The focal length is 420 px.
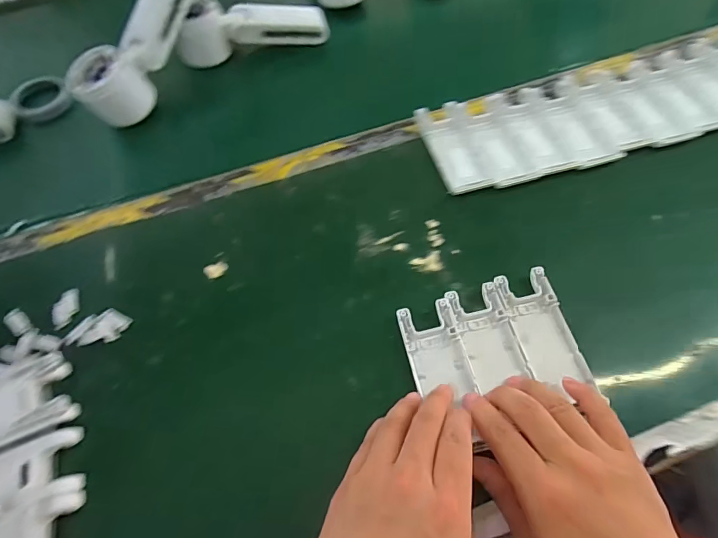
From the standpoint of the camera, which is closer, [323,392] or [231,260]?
[323,392]

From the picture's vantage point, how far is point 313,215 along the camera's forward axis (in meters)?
0.367

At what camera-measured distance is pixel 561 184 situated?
36.2 centimetres

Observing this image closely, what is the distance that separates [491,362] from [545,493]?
0.100m

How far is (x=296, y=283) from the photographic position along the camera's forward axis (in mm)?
337

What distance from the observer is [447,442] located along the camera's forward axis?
0.218m

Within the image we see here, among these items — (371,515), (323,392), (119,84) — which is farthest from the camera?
(119,84)

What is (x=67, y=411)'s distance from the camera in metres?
0.273

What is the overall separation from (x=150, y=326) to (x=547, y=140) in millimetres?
373

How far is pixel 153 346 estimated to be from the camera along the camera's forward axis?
0.309 metres

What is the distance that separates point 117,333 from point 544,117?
1.353ft

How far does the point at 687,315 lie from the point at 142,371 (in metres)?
0.403

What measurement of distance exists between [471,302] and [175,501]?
0.774ft

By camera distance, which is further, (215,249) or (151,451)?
(215,249)

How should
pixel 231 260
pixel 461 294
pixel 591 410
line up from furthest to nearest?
pixel 231 260, pixel 461 294, pixel 591 410

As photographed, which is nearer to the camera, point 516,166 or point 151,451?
point 151,451

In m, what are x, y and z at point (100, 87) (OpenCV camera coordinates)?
(-0.243, -0.171, 0.412)

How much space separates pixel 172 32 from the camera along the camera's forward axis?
443mm

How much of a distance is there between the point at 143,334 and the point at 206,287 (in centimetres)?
5.5

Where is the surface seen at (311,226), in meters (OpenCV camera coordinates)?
(-0.040, -0.036, 0.362)

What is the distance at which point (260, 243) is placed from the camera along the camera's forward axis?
359 mm

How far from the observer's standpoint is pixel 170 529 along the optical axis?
0.250 metres

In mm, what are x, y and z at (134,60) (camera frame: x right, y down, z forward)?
(-220, -205, 430)
